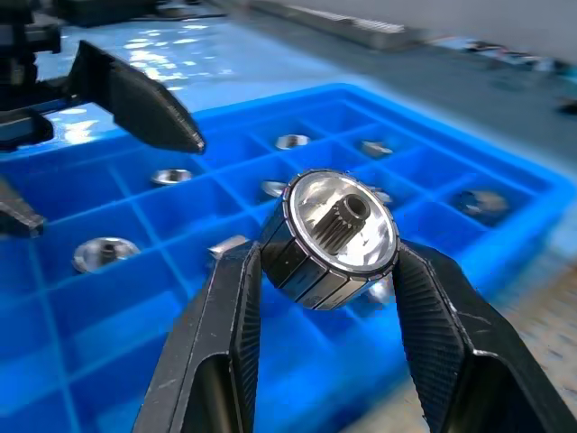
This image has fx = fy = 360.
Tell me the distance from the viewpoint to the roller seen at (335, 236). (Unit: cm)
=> 8.9 cm
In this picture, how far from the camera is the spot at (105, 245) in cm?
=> 19.4 cm
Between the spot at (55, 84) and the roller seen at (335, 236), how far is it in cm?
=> 15.1 cm
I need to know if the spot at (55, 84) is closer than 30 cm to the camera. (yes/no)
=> yes
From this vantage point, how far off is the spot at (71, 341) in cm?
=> 17.1 cm
